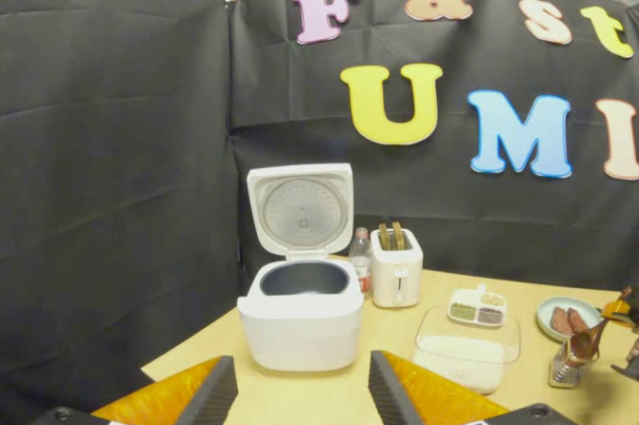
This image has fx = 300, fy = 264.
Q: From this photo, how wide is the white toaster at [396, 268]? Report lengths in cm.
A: Approximately 14.3 cm
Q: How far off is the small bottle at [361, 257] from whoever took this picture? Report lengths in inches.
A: Approximately 33.4 in
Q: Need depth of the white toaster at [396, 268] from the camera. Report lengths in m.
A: Approximately 0.779 m
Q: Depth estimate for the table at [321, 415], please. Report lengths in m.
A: Approximately 0.474 m
